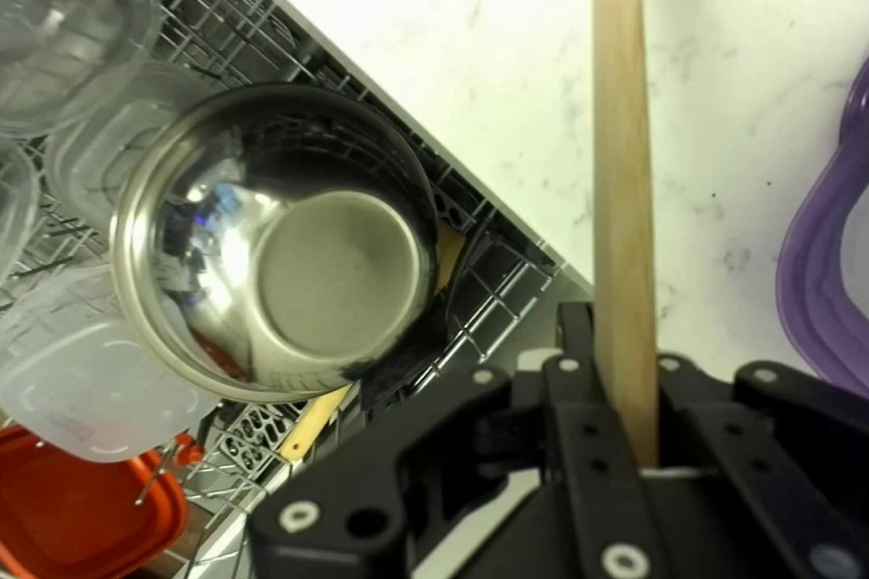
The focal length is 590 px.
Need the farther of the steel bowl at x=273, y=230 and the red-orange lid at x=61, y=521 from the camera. the red-orange lid
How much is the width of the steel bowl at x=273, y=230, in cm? ~27.0 cm
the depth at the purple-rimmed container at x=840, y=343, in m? ~0.232 m
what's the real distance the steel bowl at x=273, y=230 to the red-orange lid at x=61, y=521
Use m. ~0.333 m
